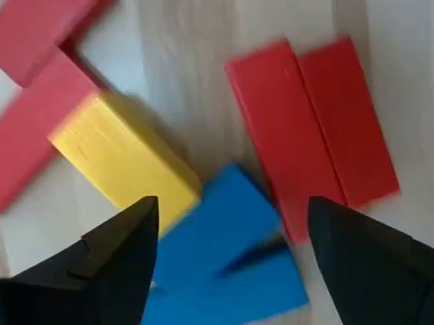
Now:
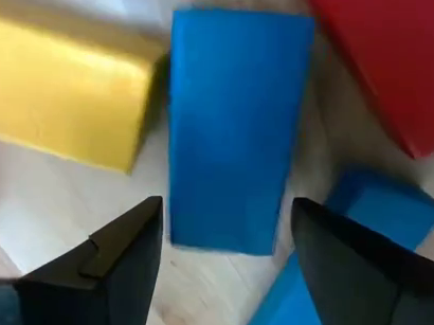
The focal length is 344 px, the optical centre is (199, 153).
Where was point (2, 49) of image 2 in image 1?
[80, 116]
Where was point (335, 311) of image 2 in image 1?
on the gripper
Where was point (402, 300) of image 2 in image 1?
on the gripper
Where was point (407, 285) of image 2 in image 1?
on the gripper
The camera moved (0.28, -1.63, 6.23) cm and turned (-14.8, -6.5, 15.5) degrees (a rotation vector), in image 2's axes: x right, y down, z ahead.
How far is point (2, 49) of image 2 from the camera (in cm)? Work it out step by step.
In image 1: (80, 116)
Lens distortion: small
Without the rotation = (80, 116) rotated by (14.8, 6.5, -15.5) degrees = (99, 55)
Disparity in x = 99 - 2 = 97 px
Pixels from centre = 99 - 199 = -100 px
Depth = (focal length × move right - pixels from centre × move ahead) / disparity = (344 × 0.28 - (-100) × 6.23) / 97 = (96.32 - (-623)) / 97 = 719.32 / 97 = 7.4 cm
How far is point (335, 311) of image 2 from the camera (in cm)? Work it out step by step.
In image 1: it moves with the camera, so can't triangulate
Depth by eye ≈ 7.8 cm
